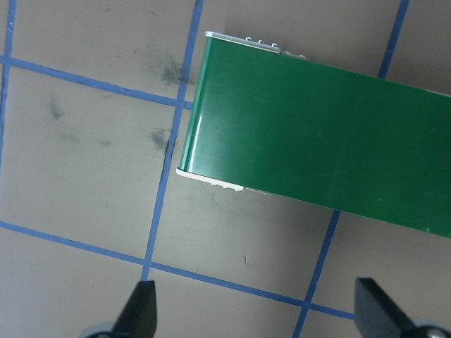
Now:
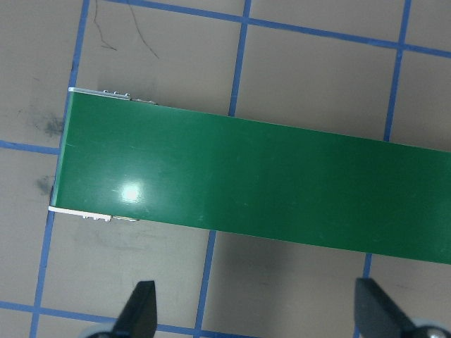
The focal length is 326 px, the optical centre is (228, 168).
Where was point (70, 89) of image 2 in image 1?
[207, 33]
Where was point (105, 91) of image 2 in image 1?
[248, 39]
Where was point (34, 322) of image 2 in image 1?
[144, 275]
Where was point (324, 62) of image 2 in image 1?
out of view
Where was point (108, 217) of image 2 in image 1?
[240, 188]
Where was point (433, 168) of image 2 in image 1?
out of view
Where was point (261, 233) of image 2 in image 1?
[413, 223]
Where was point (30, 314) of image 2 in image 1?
[141, 267]
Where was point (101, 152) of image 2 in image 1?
[239, 114]
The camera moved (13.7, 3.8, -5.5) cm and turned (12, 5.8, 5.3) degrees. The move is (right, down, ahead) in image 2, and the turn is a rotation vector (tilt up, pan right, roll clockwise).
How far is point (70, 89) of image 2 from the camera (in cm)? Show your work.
Match in image 1: (207, 33)
Lens distortion: small
Corrected for the turn = (207, 33) rotated by (-12, -5.8, -5.3) degrees = (167, 110)
Shift in x = 167 − 70 = 97 px
Pixels from centre = 167 − 228 = -61 px
Depth = (focal length × move right − pixels from centre × move ahead) / shift = (326 × 13.7 − (-61) × (-5.5)) / 97 = (4466.2 − 335.5) / 97 = 4130.7 / 97 = 42.6 cm
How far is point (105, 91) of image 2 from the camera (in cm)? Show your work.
Match in image 1: (248, 39)
Lens distortion: small
Corrected for the turn = (248, 39) rotated by (-12, -5.8, -5.3) degrees = (206, 113)
Shift in x = 206 − 105 = 101 px
Pixels from centre = 206 − 228 = -22 px
Depth = (focal length × move right − pixels from centre × move ahead) / shift = (326 × 13.7 − (-22) × (-5.5)) / 101 = (4466.2 − 121) / 101 = 4345.2 / 101 = 43.0 cm
